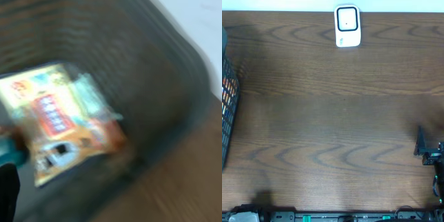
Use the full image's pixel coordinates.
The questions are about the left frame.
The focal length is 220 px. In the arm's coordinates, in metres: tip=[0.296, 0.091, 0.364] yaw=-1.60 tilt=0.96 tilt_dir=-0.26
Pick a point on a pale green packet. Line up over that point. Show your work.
Pale green packet: at (89, 89)
Where the gripper would land: (60, 201)
Gap right in the picture ≈ 0.031 m
Gap up in the picture ≈ 0.217 m
Picture right, in the arm's axes = (cos(yaw), sin(yaw)) = (cos(-1.60), sin(-1.60)) = (-0.029, -1.000)
Picture up, in the arm's axes = (-sin(yaw), cos(yaw)) = (1.000, -0.029)
Move = gap right · picture right + gap up · picture up = 0.031 · (-0.029, -1.000) + 0.217 · (1.000, -0.029) = (0.216, -0.037) m
Goal = tip + move = (0.296, 0.091) + (0.216, -0.037) = (0.512, 0.054) m
Length of the move = √(0.216² + (-0.037)²) = 0.219 m
Lined up already (within 0.02 m)? 0.219 ≥ 0.02, so no
